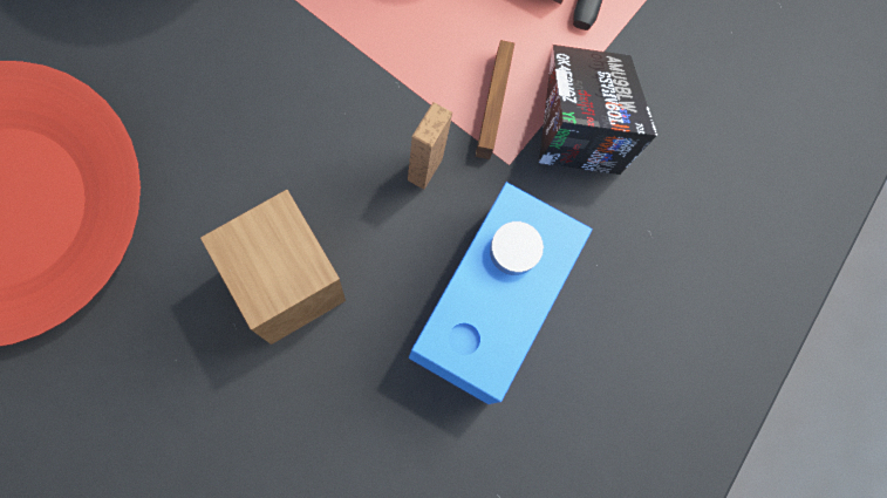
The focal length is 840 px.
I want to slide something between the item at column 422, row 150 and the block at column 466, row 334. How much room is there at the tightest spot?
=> 4 cm
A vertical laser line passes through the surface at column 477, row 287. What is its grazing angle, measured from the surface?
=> 90 degrees
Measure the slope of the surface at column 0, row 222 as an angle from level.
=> 0 degrees
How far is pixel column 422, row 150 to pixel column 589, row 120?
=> 9 cm
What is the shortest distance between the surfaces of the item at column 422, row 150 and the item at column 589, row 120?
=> 6 cm
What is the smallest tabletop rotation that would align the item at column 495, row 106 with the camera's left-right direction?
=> 78 degrees
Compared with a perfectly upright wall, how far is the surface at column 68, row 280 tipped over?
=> 65 degrees
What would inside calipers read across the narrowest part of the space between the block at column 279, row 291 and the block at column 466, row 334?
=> 5 cm
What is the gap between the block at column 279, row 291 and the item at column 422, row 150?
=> 7 cm
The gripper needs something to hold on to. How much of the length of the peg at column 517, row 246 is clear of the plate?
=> 1 cm
